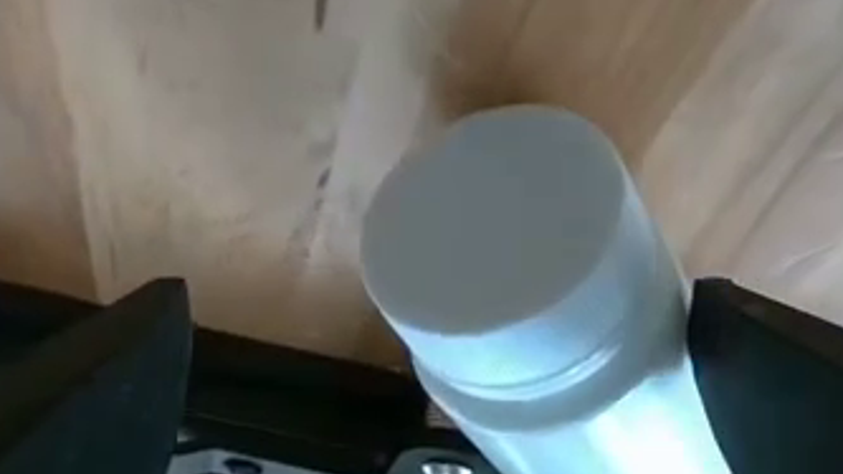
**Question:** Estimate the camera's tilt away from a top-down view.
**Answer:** 56 degrees.

